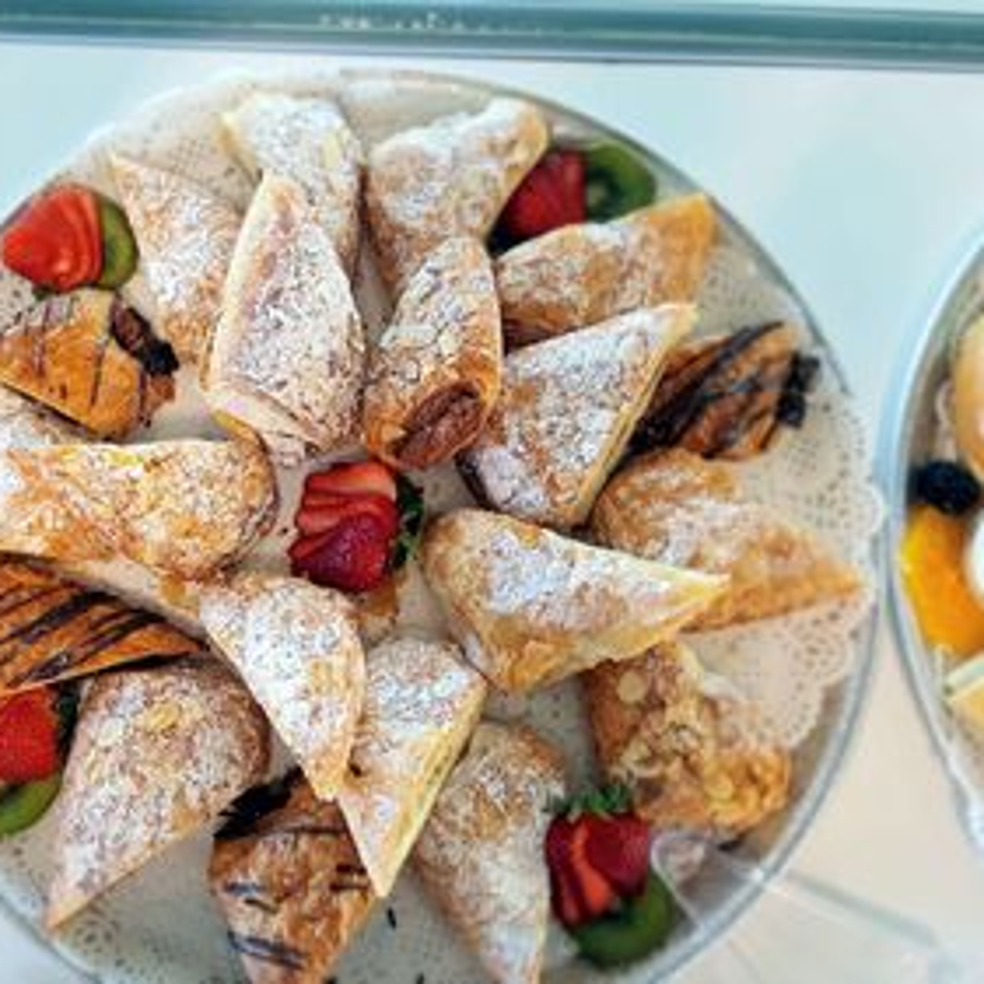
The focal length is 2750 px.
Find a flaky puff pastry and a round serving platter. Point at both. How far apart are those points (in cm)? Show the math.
Flaky puff pastry: pixel (551, 597), depth ≈ 110.6 cm
Round serving platter: pixel (411, 926), depth ≈ 114.0 cm
Gap in the image plane ≈ 14.8 cm
Depth gap = 114.0 - 110.6 = 3.4 cm
Straight-line distance = √(gap in the image plane² + depth gap²) = √(14.8² + 3.4²) = 15.2 cm
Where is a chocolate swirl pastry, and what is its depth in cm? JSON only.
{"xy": [22, 632], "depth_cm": 110.1}
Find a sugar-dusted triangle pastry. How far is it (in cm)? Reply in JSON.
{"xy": [92, 499], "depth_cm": 109.6}
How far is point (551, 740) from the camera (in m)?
1.146
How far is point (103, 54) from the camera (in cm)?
118.6
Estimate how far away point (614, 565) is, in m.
1.104
